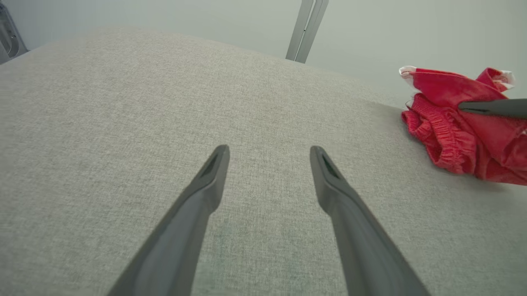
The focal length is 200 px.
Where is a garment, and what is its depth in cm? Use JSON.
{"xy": [444, 136], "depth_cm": 23.2}
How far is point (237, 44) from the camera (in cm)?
68.7
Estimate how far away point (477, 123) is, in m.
0.22
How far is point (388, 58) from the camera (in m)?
0.69
